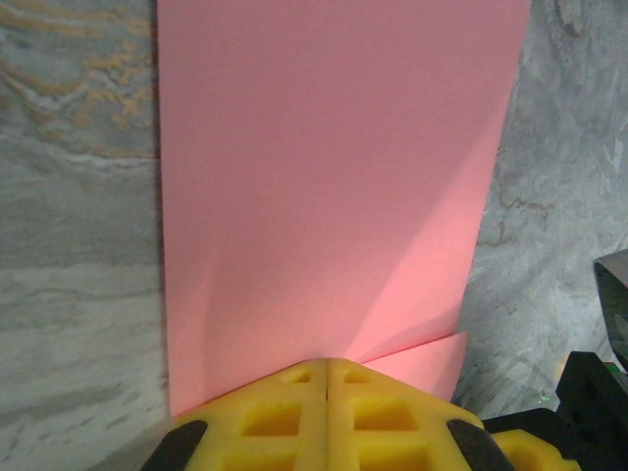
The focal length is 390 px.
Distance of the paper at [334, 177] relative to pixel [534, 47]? approx. 0.107 m
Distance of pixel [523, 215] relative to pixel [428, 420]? approx. 0.130 m
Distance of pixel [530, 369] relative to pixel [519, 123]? approx. 0.162 m
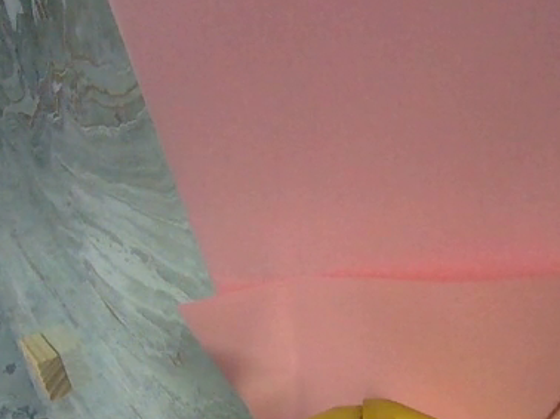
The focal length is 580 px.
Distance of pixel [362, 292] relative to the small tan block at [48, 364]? approx. 0.369 m
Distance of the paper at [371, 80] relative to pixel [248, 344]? approx. 0.073 m
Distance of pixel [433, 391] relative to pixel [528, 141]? approx. 0.040 m
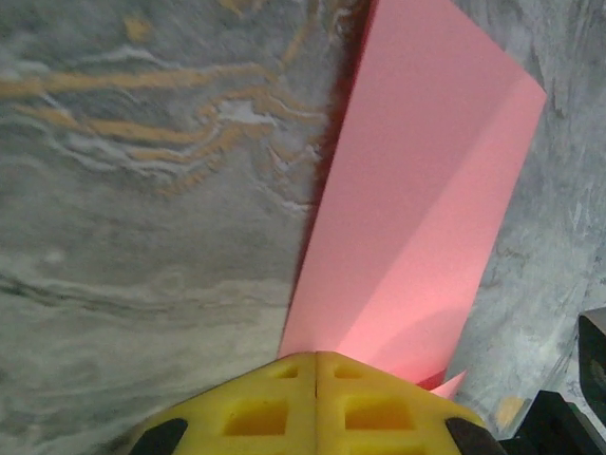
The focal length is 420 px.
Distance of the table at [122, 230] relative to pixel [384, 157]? approx. 0.060 m
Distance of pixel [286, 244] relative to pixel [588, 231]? approx. 0.419 m
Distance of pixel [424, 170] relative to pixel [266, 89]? approx. 0.059 m
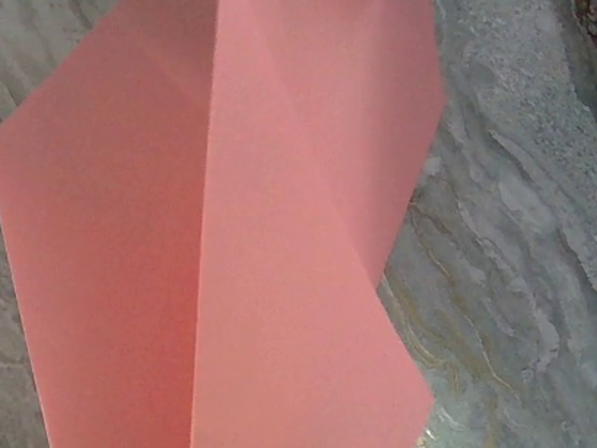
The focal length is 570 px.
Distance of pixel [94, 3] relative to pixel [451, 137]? approx. 0.114 m
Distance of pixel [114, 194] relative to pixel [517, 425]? approx. 0.121 m
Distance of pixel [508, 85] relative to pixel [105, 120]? approx. 0.148 m
